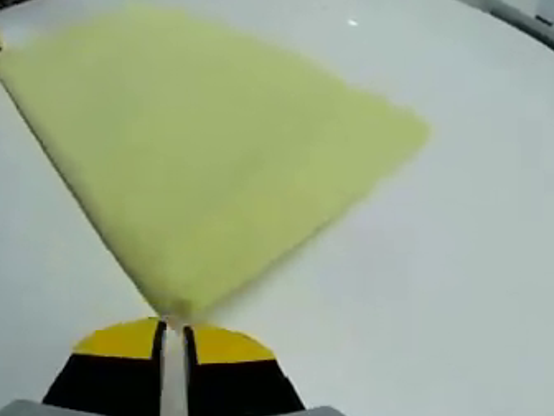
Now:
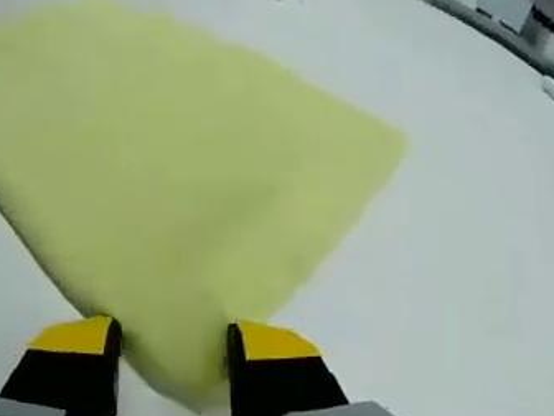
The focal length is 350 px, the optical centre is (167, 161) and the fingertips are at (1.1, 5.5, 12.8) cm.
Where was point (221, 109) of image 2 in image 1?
[255, 101]
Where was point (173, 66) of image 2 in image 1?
[219, 67]
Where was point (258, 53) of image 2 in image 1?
[296, 56]
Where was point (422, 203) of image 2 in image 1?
[436, 186]
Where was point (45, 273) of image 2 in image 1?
[91, 221]
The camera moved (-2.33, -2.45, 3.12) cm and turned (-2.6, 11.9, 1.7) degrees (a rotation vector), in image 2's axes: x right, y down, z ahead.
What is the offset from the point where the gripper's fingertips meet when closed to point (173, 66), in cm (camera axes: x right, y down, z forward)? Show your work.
Same point in image 1: (219, 67)
Lens distortion: small
Corrected for the turn = (219, 67) rotated by (2.6, -11.9, -1.7) degrees = (143, 50)
Parallax in x = 143 - 173 = -30 px
Pixels from centre = 143 - 167 = -24 px
Depth = (focal length × move right - pixels from centre × move ahead) / parallax = (350 × (-2.33) - (-24) × 3.12) / (-30) = (-815.5 - (-74.88)) / (-30) = -740.62 / (-30) = 24.7 cm
Right of the camera ≈ 0.4 cm
Down from the camera ≈ -6.9 cm
From the fingertips = (right, down, depth) - fingertips = (0.4, -6.9, 24.7) - (1.1, 5.5, 12.8) = (-0.7, -12.4, 11.9) cm
Between the fingers? no
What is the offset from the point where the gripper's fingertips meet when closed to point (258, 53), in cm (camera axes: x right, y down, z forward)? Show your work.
Same point in image 1: (296, 56)
Lens distortion: too large to triangulate
Depth ≈ 28.6 cm
Right of the camera ≈ 7.8 cm
Down from the camera ≈ -9.4 cm
From the fingertips = (right, down, depth) - fingertips = (7.8, -9.4, 28.6) - (1.1, 5.5, 12.8) = (6.7, -14.9, 15.8) cm
Between the fingers? no
